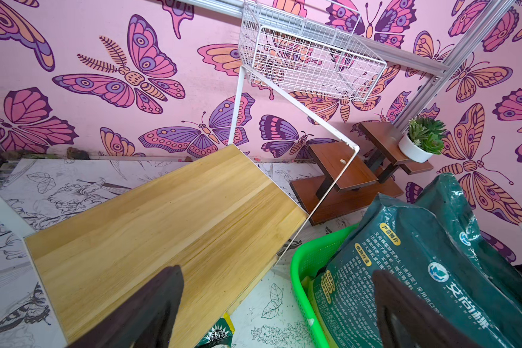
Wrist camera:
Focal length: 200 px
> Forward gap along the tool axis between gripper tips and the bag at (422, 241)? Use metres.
Roughly 0.110 metres.
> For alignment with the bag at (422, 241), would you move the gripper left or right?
For the bag at (422, 241), it's right.
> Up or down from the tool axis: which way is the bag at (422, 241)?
Go down.
